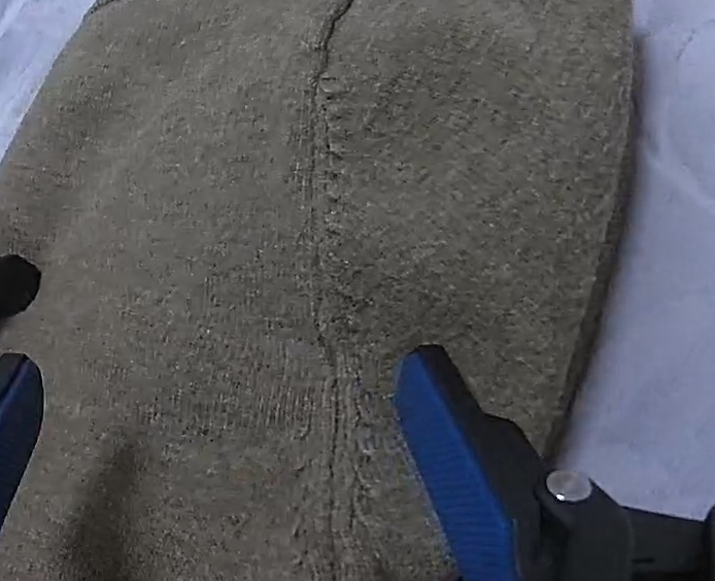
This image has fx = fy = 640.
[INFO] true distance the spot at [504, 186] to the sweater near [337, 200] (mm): 34
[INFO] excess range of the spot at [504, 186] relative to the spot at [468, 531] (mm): 38
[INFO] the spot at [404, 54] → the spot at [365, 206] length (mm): 37
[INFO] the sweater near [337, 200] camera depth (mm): 129
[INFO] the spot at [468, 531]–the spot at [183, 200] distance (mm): 106
